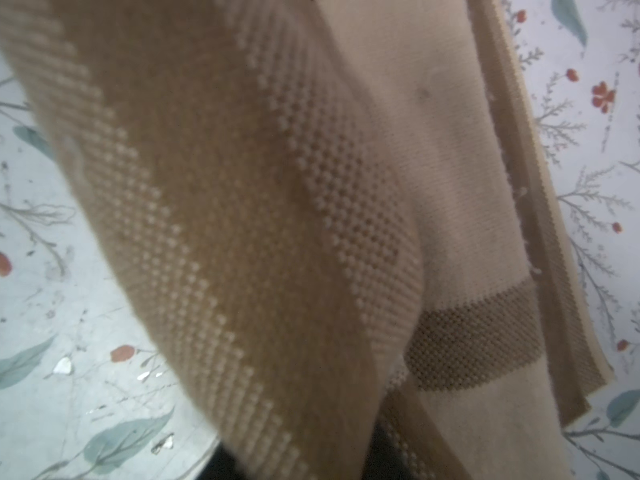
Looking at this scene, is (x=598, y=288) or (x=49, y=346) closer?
(x=49, y=346)

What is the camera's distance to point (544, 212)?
145mm

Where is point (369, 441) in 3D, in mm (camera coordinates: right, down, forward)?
(11, 44, 65)

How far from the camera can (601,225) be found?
0.16m

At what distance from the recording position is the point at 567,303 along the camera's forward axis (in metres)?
0.15

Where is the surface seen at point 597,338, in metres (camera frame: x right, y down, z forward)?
(0.151, 0.050, 0.156)

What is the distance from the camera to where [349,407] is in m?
0.06

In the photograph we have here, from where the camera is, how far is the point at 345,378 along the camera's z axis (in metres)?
0.06

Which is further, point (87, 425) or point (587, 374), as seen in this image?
point (587, 374)

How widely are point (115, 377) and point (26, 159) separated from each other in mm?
80

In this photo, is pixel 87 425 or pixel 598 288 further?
pixel 598 288

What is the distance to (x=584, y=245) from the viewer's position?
0.15 metres

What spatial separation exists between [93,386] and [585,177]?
249 mm

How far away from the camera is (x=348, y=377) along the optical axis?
64 mm

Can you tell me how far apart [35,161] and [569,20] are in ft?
0.85

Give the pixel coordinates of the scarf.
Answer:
(257, 208)

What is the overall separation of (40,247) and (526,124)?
22.0 centimetres

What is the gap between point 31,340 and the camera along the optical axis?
0.09m
